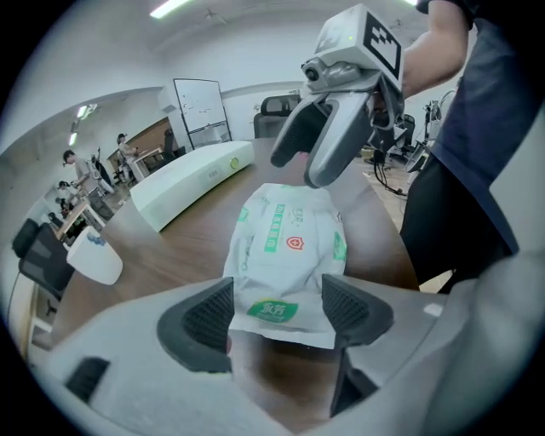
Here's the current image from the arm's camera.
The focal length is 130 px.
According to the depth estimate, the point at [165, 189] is 19.3 cm from the camera.
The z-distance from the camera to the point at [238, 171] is 35.4 cm.
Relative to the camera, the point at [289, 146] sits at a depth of 16.7 cm.
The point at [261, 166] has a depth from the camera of 36.7 cm.
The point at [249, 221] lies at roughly 15.0 cm from the camera.
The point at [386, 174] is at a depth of 190.0 cm.
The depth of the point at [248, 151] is 34.8 cm.
